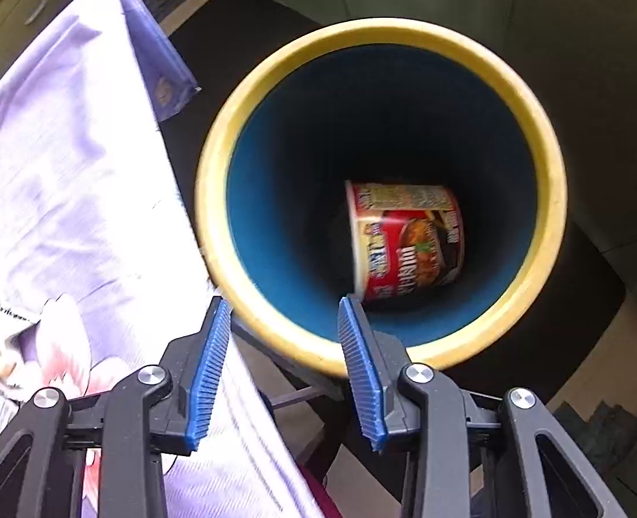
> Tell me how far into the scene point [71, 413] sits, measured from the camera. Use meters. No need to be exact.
0.06 meters
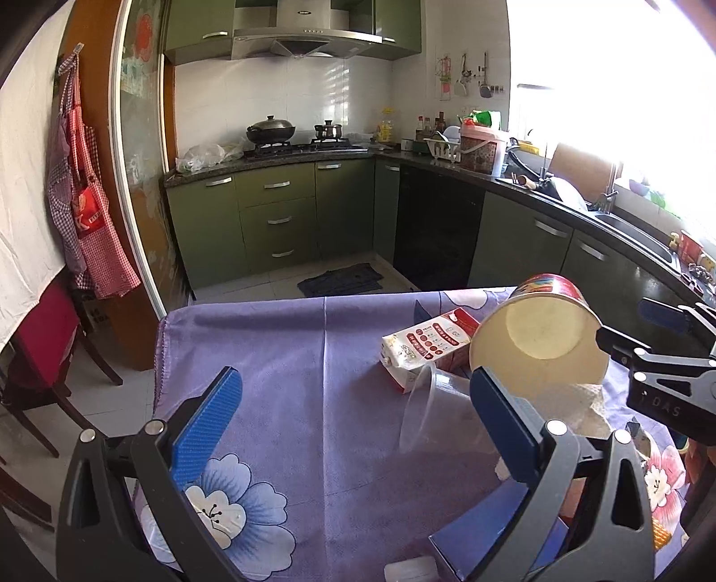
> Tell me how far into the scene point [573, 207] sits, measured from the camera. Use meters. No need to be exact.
0.70 meters
